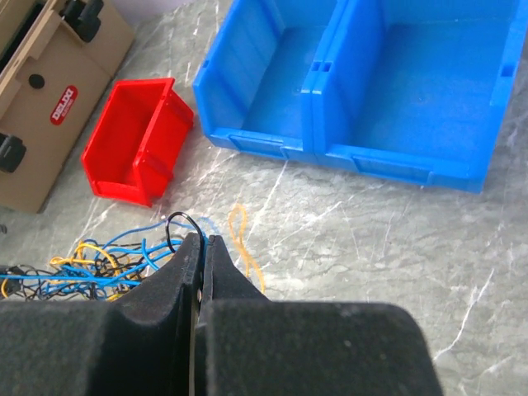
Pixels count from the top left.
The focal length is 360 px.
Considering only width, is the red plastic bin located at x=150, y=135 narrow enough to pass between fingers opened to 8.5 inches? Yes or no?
yes
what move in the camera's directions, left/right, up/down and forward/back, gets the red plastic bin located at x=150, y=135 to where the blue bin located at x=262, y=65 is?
right by 6.1 inches, up by 4.2 inches and forward by 1.4 inches
